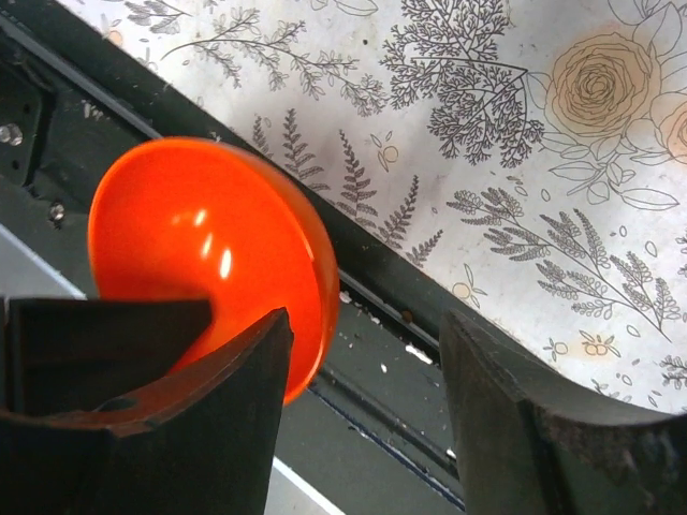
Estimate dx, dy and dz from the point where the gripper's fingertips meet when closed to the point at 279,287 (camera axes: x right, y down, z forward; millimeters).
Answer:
(-35, -7, 58)

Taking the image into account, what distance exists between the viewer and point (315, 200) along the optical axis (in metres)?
0.243

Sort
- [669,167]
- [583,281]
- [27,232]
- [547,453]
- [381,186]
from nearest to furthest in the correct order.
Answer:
[547,453]
[669,167]
[583,281]
[381,186]
[27,232]

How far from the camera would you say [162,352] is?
20.7 cm

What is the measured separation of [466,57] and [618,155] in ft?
0.245

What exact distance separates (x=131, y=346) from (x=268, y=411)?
0.104m

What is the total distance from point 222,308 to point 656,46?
0.691 feet

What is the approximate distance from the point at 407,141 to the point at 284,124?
65mm

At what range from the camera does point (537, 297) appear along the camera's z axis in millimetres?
207

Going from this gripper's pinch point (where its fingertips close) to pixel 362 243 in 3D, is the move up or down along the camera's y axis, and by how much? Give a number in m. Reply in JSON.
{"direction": "up", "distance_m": 0.027}

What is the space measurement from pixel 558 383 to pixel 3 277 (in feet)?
1.314

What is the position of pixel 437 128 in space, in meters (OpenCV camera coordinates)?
(0.042, -0.058, 0.207)

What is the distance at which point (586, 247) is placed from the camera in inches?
7.63

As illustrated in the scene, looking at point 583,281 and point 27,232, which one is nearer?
point 583,281

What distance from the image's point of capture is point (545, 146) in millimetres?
191

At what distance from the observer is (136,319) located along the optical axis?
20.3cm

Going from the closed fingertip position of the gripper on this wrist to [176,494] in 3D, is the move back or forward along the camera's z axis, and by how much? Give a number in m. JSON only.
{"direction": "back", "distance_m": 0.083}

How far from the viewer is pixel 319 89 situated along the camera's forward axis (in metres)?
0.225

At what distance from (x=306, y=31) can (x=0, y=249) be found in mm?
285

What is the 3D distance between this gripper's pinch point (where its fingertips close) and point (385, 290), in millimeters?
92

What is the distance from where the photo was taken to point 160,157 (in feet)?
0.571

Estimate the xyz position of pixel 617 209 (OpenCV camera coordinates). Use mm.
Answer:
(113, -20, 186)

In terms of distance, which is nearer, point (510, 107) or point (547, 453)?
point (547, 453)

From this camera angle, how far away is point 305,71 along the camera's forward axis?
0.226 metres

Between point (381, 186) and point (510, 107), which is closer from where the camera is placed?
point (510, 107)

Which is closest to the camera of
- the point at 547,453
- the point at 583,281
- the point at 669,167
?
the point at 547,453

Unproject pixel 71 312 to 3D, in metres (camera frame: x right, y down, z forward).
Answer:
(-0.107, 0.022, 0.186)
